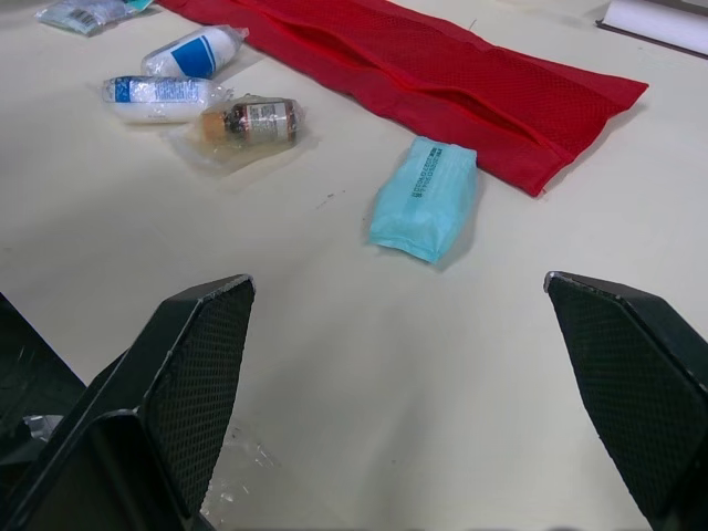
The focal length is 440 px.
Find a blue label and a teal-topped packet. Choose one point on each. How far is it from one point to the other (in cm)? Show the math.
Blue label: at (193, 55), depth ≈ 32.8 cm
Teal-topped packet: at (426, 201), depth ≈ 23.6 cm
Offset across the image ≈ 20.4 cm
Depth offset = 32.8 - 23.6 = 9.2 cm
Distance = sqrt(offset across the image^2 + depth offset^2) = sqrt(20.4^2 + 9.2^2) = 22.4 cm
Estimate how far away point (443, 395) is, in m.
0.18
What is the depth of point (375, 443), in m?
0.16
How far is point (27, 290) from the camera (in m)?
0.21
